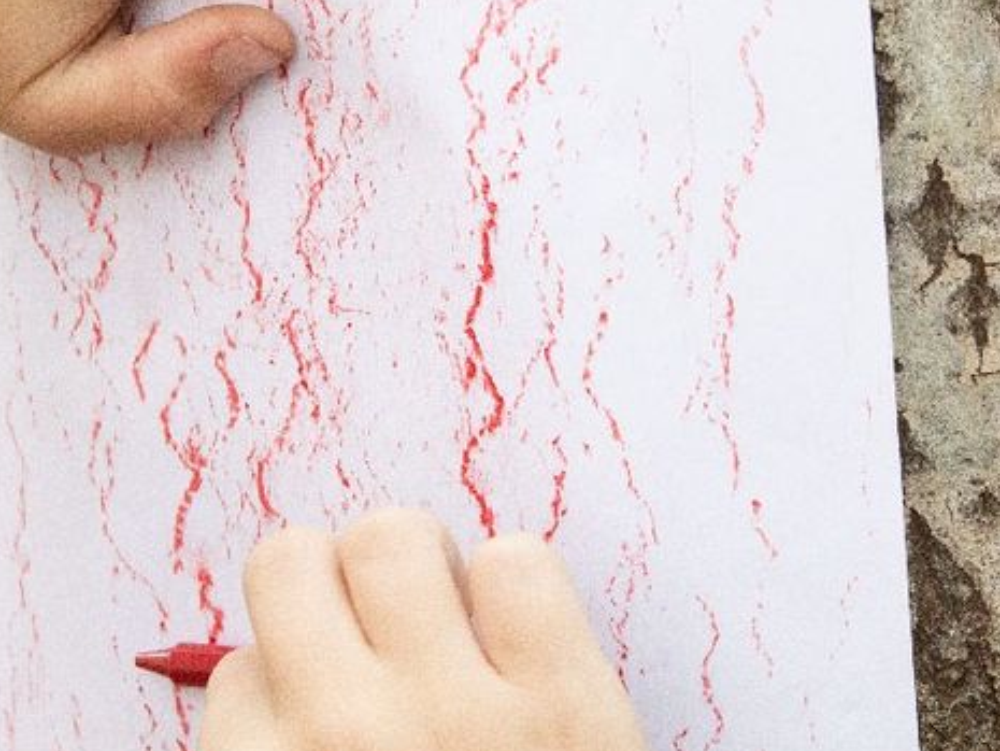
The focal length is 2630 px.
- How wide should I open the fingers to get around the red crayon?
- Roughly 0.8 cm
